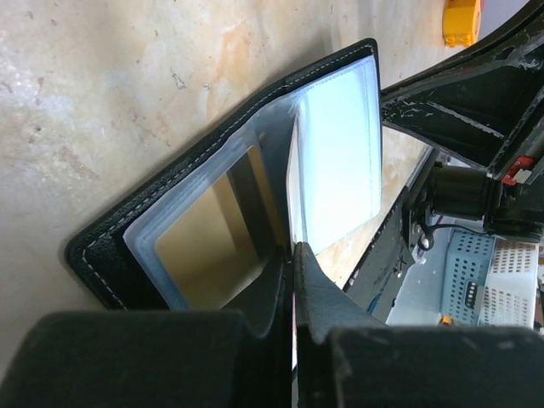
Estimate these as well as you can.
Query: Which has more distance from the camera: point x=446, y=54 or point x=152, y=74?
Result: point x=446, y=54
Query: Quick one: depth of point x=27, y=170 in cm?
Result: 8.2
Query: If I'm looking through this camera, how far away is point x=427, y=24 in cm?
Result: 34.1
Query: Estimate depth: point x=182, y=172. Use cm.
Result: 11.5
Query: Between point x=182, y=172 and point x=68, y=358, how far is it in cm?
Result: 8.7
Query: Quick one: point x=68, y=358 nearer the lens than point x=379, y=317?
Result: yes
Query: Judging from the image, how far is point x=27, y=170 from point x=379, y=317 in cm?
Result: 33.1
